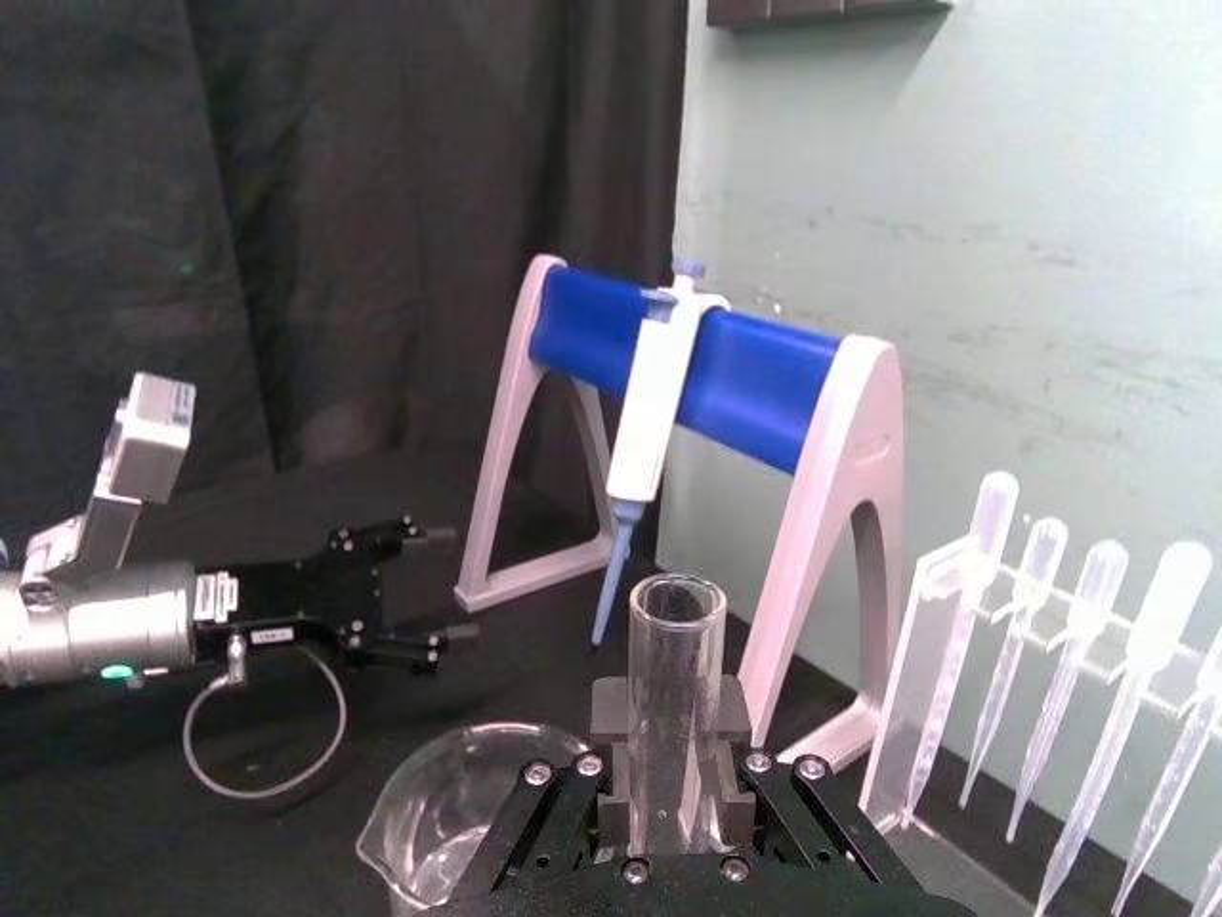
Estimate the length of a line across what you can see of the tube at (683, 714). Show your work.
Actual span ≈ 1.7 cm
Edges: (629, 713), (717, 716)
Apparent span = √((717 − 629)² + (716 − 713)²) = 88 px
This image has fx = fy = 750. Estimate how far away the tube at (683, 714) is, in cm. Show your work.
Distance from the camera = focal length × actual span / apparent span = 750 × 1.7 / 88 = 14.5 cm
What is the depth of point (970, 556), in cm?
33.5
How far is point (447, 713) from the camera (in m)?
0.510
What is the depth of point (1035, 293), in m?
0.652
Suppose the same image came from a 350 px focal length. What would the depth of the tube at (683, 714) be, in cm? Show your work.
Distance from the camera = focal length × actual span / apparent span = 350 × 1.7 / 88 = 6.8 cm
